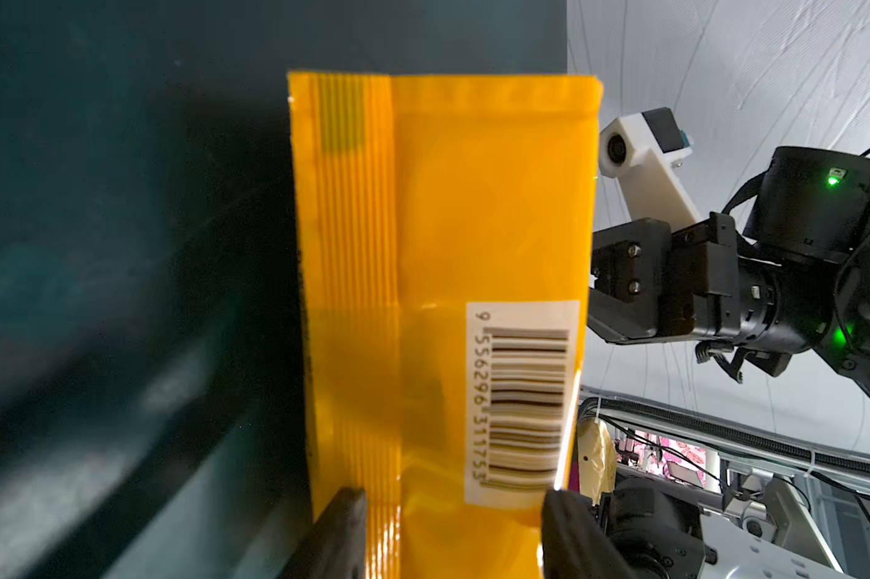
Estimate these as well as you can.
gap fingertips the bag at [466, 209]: 6.5 cm
